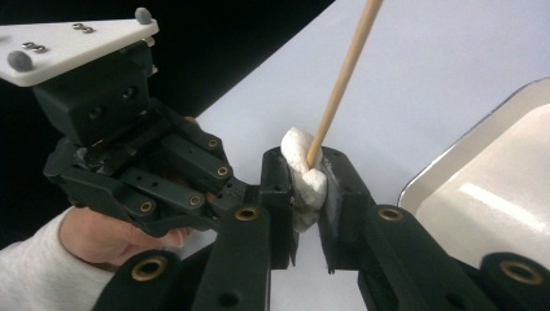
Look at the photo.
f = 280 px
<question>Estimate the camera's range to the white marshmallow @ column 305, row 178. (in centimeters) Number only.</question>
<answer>9.2</answer>
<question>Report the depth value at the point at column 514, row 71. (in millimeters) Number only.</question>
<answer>217</answer>
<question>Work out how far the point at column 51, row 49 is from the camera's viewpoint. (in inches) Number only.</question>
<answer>4.2</answer>
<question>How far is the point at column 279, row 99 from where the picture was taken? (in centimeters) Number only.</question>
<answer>36.3</answer>
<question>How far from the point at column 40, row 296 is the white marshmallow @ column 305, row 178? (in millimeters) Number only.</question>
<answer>237</answer>
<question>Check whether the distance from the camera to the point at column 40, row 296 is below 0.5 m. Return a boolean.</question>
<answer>True</answer>
